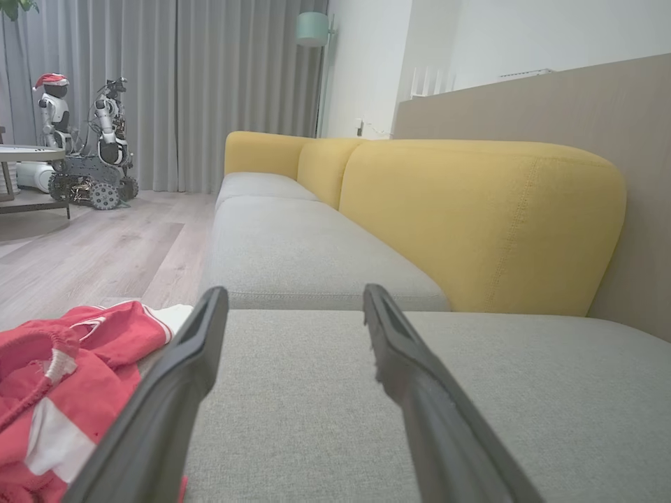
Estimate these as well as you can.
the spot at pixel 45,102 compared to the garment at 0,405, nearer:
the garment at 0,405
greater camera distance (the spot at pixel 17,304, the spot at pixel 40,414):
the spot at pixel 17,304
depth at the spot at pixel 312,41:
3.09 m
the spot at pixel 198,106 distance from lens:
3.35 m
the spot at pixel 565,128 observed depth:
0.99 m
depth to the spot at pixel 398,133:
1.95 m
